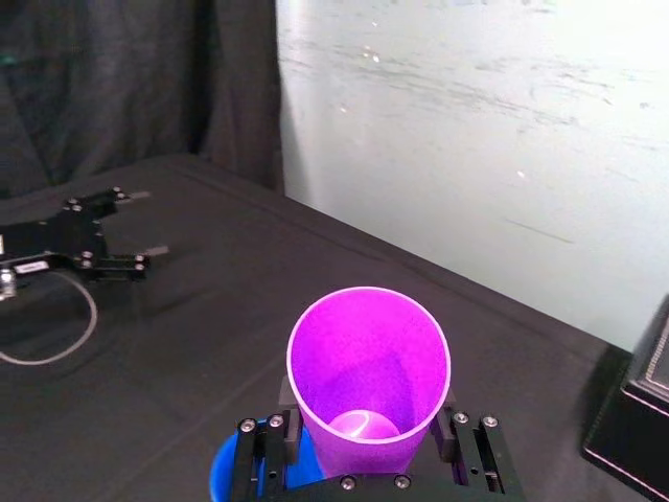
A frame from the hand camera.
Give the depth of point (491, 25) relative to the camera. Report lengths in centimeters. Somewhere near 61.5 centimeters.
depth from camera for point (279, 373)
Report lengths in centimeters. Depth: 39.9 centimeters.
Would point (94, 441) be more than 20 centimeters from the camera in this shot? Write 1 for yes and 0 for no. 1
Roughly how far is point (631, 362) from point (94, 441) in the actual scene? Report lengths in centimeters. They're about 43.2 centimeters apart.
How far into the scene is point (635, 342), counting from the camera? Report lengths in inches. Point (635, 342) sits about 26.3 inches away.
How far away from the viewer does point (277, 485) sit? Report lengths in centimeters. 13.3 centimeters or so.
